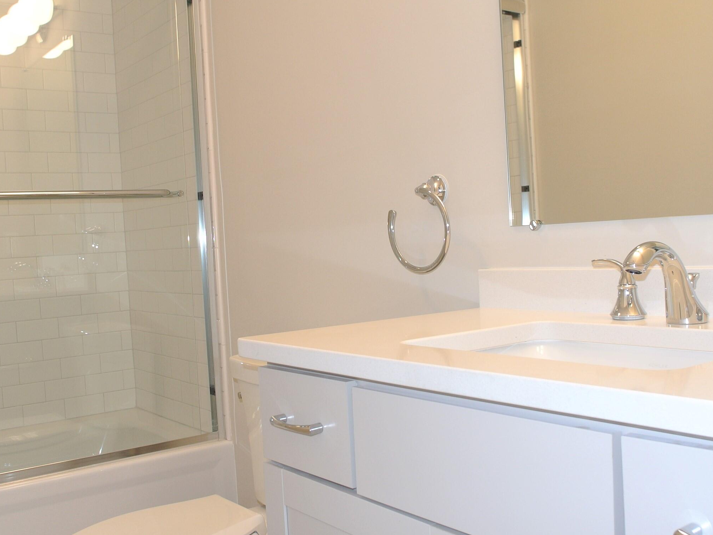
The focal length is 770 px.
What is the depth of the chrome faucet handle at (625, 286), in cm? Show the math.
Edge pixels: (608, 258), (631, 320)
Physical span ≈ 10.5 cm
Apparent span = √((631 - 608)² + (320 - 258)²) = 66 px
Depth = focal length · physical span / apparent span = 770 · 10.5 / 66 = 122.5 cm
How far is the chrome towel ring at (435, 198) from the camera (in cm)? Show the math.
Edge pixels: (419, 186), (426, 273)
Physical span ≈ 18.8 cm
Apparent span = √((426 - 419)² + (273 - 186)²) = 87 px
Depth = focal length · physical span / apparent span = 770 · 18.8 / 87 = 166.4 cm
